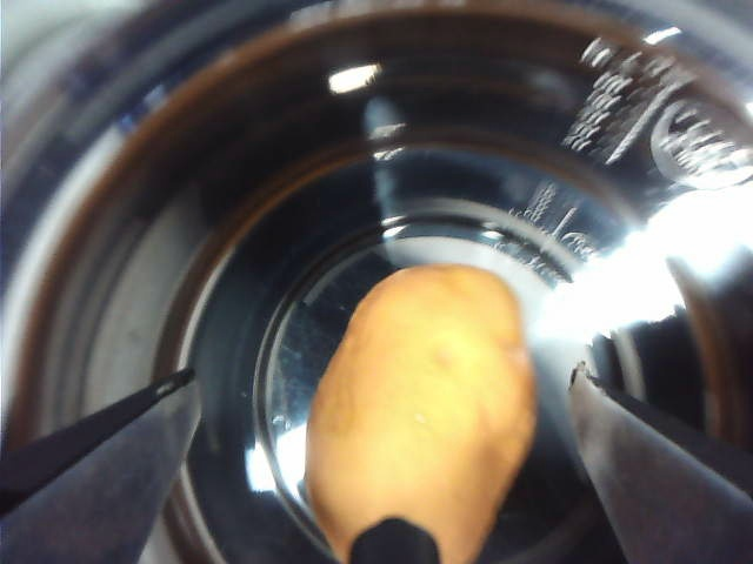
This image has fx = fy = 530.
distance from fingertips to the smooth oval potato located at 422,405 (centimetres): 1.1
